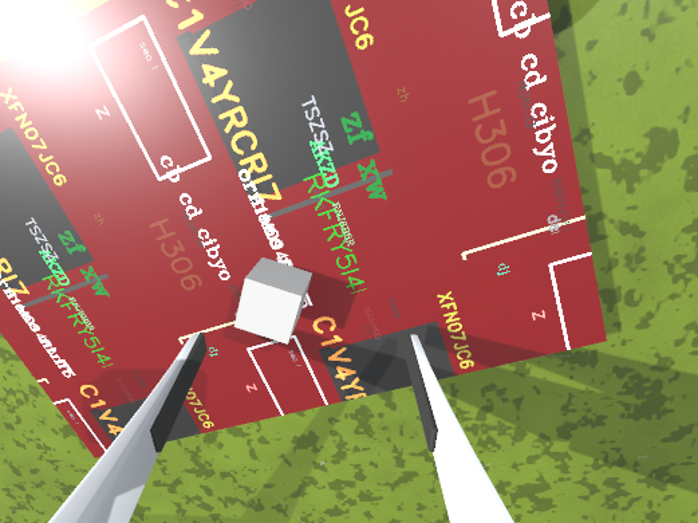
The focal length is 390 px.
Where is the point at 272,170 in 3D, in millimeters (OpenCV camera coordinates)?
(-27, -32, 138)

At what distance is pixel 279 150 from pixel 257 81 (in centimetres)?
2.3

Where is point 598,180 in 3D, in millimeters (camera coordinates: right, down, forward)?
(89, -29, 144)

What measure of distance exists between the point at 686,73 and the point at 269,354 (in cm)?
17.7

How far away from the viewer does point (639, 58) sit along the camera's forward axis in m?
0.129

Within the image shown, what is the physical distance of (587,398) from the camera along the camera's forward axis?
0.177 m

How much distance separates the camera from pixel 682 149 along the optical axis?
13.8 centimetres

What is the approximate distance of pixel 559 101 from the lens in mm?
123

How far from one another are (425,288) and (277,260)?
0.057 m

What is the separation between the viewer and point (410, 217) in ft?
0.460

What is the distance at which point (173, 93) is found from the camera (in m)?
0.132

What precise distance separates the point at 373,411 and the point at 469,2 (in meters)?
0.167

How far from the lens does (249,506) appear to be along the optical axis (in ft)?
0.731

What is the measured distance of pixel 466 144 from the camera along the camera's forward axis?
0.130 m
